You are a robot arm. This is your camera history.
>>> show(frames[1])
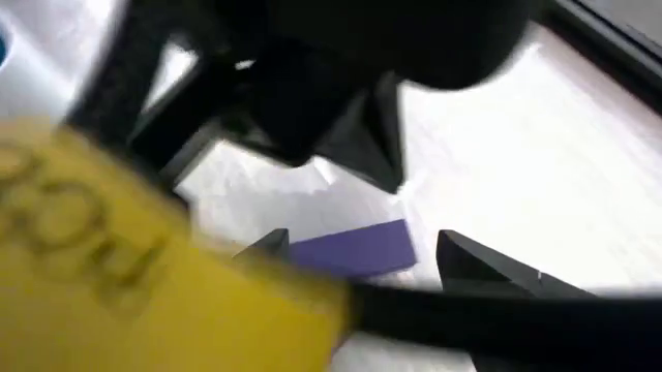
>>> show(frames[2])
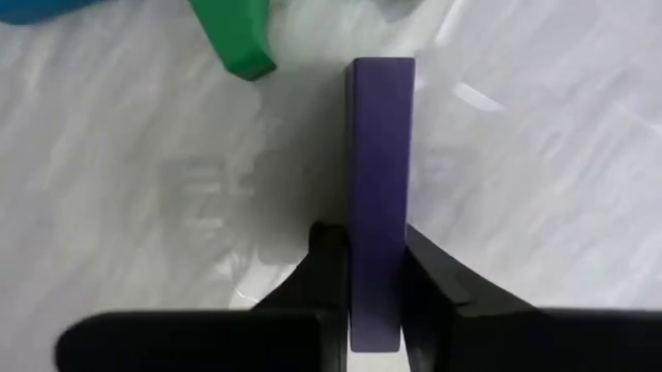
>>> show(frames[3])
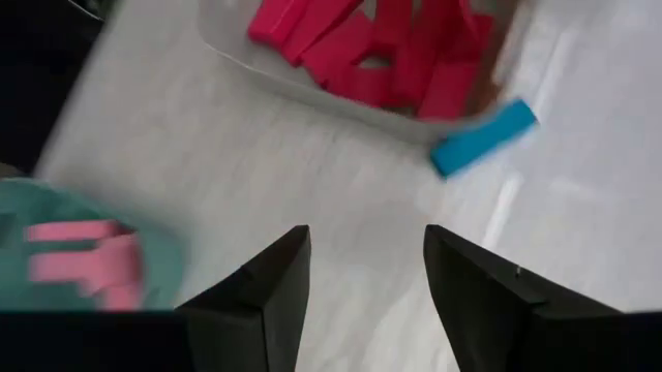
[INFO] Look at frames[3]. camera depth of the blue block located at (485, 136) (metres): 0.24
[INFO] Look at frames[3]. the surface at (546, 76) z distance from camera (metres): 0.25
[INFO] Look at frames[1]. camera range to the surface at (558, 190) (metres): 0.20
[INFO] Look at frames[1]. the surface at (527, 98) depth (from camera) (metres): 0.22
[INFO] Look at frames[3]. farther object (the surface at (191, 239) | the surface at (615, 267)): surface at (191, 239)
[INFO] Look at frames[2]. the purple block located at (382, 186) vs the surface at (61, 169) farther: surface at (61, 169)
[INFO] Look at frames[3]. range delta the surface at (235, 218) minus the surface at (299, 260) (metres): 0.20
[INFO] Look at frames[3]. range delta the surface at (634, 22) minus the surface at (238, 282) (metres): 0.17
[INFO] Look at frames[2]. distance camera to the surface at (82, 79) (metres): 0.10
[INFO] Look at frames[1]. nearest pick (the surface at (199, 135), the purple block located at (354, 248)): surface at (199, 135)
